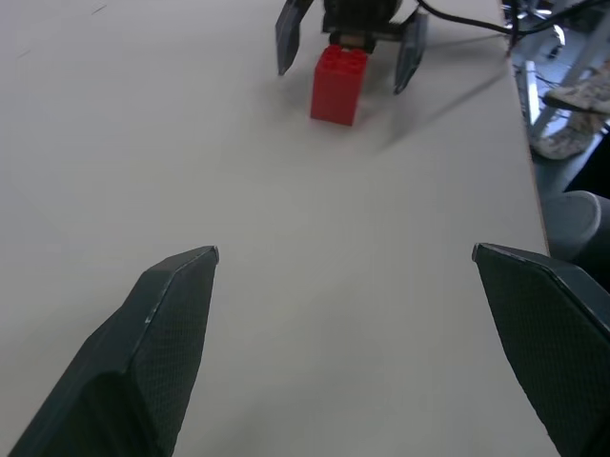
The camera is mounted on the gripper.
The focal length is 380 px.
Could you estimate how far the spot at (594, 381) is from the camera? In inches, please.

2.4 inches, roughly.

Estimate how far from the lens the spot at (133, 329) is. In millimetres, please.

I'd say 61 millimetres.

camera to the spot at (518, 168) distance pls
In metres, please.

Around 0.238 metres.

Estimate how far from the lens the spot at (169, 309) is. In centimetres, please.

Maybe 6.9 centimetres.

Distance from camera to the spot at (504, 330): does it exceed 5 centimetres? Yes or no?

yes

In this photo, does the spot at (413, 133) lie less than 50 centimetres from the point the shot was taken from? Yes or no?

yes

